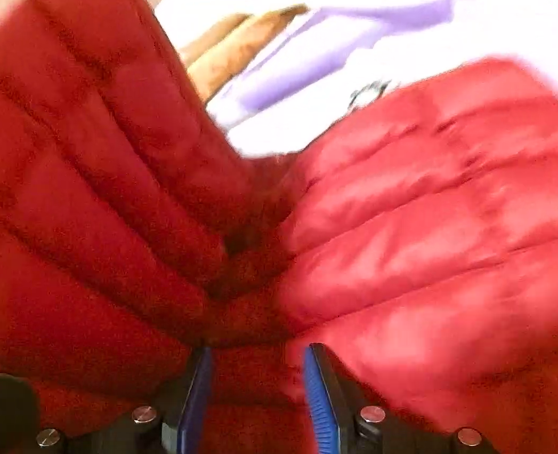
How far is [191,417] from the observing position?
2.78 inches

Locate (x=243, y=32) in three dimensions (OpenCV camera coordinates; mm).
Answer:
(-48, -287, 421)

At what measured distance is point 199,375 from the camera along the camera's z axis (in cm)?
8.8

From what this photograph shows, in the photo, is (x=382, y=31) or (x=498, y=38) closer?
(x=498, y=38)

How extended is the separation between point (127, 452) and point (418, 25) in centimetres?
46.8

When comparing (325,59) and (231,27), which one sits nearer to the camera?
(325,59)

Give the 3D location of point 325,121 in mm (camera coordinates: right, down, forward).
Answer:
(53, -122, 363)

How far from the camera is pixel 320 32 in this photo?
0.383 metres

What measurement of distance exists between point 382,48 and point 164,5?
39.2cm

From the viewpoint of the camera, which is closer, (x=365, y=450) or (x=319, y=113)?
(x=365, y=450)

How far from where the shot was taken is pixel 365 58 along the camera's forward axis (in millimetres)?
387

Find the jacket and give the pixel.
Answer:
(449,234)

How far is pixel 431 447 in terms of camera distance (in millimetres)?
60

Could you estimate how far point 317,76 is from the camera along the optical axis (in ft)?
1.372

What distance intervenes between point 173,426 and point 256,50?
47.3 cm

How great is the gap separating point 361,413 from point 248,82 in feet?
1.517

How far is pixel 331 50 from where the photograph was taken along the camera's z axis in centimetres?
39.0

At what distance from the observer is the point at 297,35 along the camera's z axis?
39.9cm
